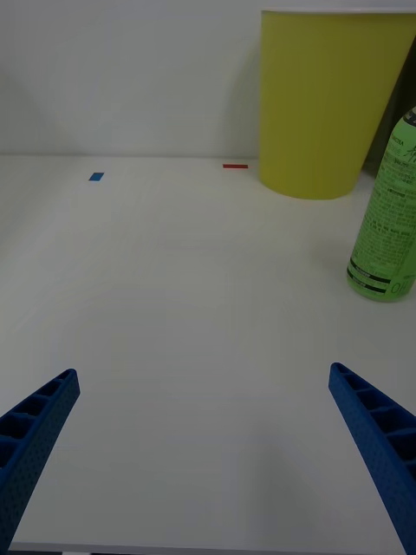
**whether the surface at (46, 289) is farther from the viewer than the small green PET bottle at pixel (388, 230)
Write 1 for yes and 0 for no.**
1

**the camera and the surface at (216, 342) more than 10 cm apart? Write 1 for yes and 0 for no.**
1

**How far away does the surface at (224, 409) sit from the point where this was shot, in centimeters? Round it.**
25 cm

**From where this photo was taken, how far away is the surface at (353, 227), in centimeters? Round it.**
45 cm

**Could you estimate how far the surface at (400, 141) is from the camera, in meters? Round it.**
0.26 m

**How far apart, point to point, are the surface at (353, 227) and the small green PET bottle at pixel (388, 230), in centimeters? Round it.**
17 cm

